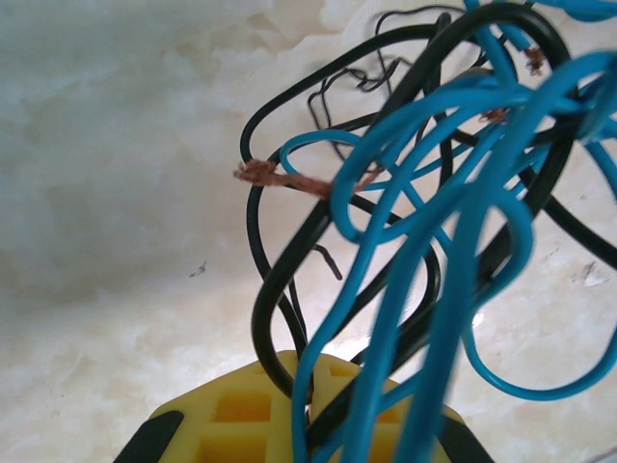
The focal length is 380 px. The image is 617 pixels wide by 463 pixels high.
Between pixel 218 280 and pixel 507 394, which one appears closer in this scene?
pixel 218 280

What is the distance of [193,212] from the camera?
175 millimetres

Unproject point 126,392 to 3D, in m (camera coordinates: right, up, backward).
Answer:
(-0.080, -0.072, -0.172)

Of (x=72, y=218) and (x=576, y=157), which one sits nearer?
(x=72, y=218)

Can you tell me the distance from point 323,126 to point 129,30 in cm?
9.8

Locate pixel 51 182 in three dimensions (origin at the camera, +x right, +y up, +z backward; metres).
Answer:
(-0.110, 0.023, -0.165)

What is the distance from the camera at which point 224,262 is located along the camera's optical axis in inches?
7.02

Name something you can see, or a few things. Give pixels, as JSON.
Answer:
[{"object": "cables", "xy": [424, 241]}]

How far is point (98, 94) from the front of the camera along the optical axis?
167 mm

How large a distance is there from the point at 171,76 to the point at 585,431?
29.2 cm

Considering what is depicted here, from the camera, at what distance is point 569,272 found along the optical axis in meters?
0.211

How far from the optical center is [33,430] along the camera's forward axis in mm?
166

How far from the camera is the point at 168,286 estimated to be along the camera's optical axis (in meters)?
0.174

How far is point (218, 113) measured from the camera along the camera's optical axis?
6.94 inches

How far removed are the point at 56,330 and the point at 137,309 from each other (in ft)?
0.116

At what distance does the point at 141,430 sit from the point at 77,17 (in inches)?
7.09

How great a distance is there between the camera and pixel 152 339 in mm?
173
